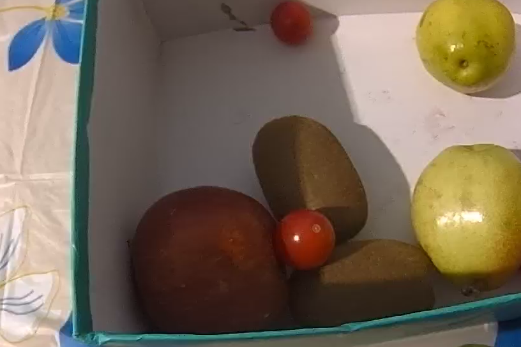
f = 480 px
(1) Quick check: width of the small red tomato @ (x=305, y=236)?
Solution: ~2.4 cm
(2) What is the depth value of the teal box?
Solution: ~28.3 cm
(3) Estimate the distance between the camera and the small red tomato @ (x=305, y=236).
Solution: ~18.4 cm
